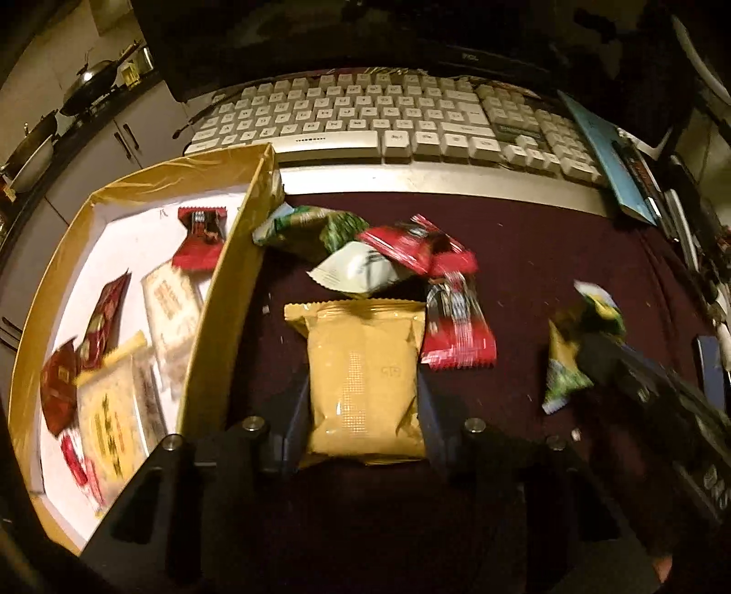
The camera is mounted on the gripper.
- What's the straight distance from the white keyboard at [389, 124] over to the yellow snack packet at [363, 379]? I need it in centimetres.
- 19.2 centimetres
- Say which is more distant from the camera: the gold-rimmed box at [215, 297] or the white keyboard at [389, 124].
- the white keyboard
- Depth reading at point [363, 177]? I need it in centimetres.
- 19.2 centimetres
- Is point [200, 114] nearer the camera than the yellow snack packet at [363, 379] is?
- no
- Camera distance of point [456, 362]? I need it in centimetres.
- 12.4 centimetres
